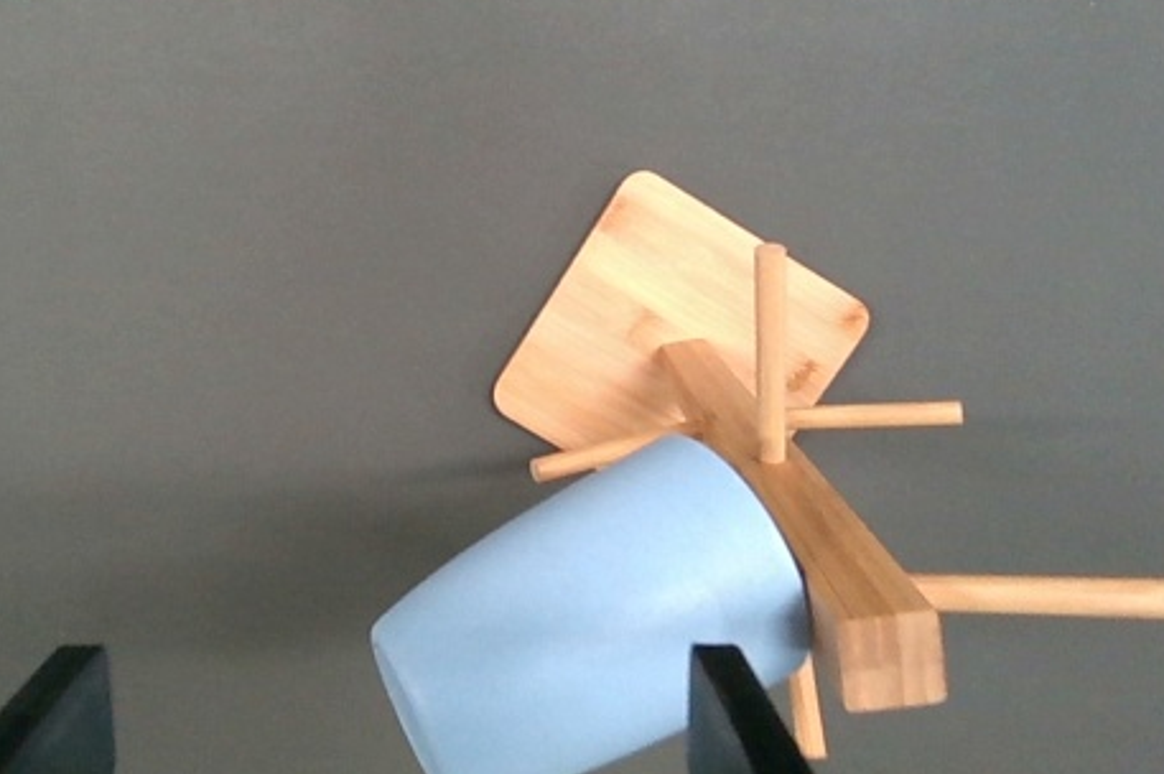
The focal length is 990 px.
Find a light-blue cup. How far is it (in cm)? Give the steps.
Position in the image: (531, 665)
Edges: (401, 719), (775, 532)
Size in the image = √((775 − 401)² + (719 − 532)²) = 418 px
Actual size ≈ 11.2 cm
Distance from the camera = focal length × actual size ÷ size in the image = 990 × 11.2 ÷ 418 = 26.5 cm
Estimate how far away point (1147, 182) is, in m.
0.533
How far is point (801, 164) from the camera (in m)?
0.544
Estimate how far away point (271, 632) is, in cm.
61.3
